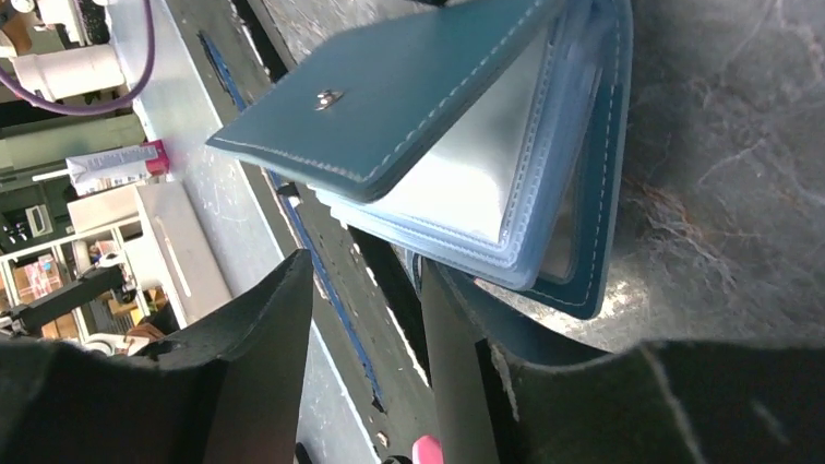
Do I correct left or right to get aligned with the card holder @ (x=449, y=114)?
In this image, the card holder @ (x=449, y=114) sits on the gripper's right.

